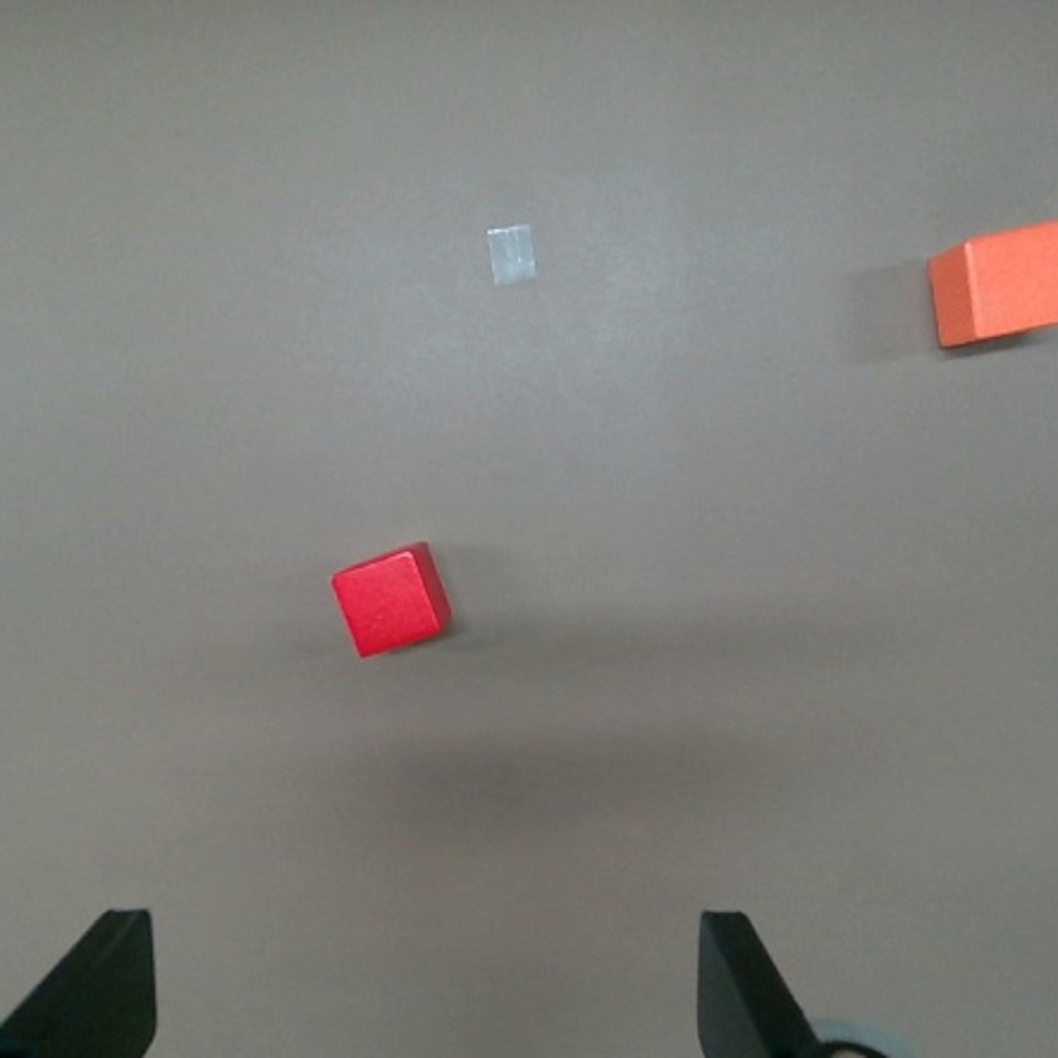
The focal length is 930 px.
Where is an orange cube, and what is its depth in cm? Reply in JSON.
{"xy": [1001, 285], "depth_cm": 46.0}
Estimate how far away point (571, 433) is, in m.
0.527
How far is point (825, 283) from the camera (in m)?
0.503
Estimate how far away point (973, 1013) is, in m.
0.561
